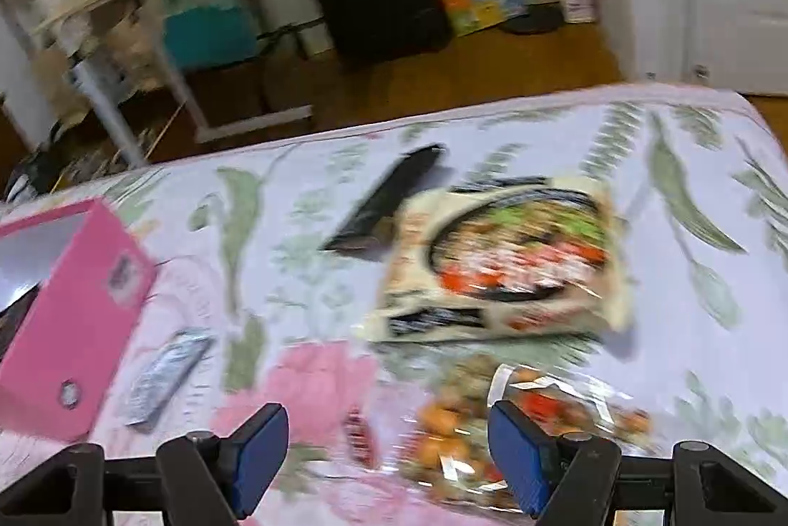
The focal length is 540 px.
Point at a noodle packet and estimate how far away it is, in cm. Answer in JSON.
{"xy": [507, 264], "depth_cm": 33.2}
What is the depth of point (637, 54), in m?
1.097
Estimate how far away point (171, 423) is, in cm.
38.7
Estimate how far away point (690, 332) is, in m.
0.306
